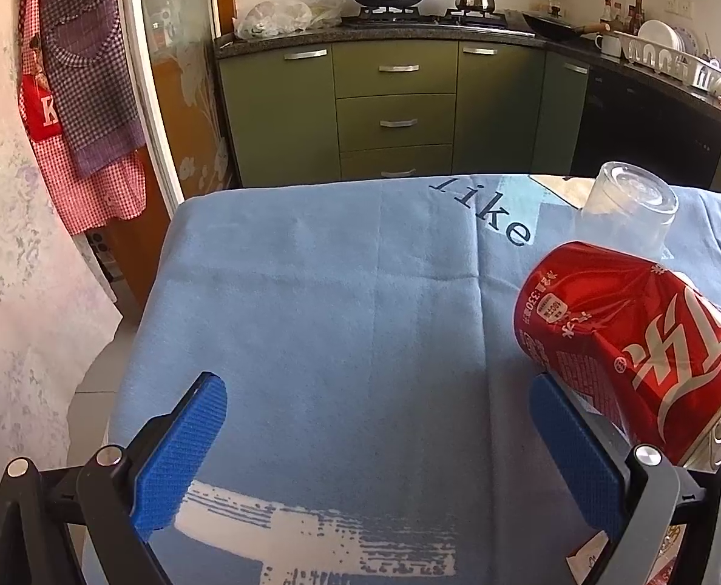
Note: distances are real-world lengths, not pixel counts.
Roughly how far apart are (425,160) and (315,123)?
18.26 inches

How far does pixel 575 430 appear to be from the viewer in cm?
7.9

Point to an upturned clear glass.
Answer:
(629, 209)

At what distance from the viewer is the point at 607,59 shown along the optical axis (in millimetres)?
830

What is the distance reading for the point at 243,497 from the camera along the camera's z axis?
136 mm

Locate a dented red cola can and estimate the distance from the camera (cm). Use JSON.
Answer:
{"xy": [632, 348], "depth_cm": 9.9}

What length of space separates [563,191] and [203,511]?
32.3 cm

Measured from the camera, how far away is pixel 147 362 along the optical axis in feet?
0.609

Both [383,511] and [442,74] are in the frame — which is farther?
[442,74]

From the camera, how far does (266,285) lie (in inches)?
8.73

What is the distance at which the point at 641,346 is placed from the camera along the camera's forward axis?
9.7 centimetres

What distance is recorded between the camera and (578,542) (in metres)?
0.108

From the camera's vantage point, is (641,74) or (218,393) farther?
(641,74)

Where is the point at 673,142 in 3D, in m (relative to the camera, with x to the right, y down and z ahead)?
(0.858, -0.400, 0.691)

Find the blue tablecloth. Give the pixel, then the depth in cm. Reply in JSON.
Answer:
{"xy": [316, 312], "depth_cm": 20.7}

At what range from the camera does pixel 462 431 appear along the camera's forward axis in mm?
155

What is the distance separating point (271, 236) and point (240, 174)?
123.3cm

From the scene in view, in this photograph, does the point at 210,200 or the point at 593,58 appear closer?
the point at 210,200

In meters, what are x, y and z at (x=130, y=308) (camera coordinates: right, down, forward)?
(-0.801, 0.063, 1.125)

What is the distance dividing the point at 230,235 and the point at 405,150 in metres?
1.258
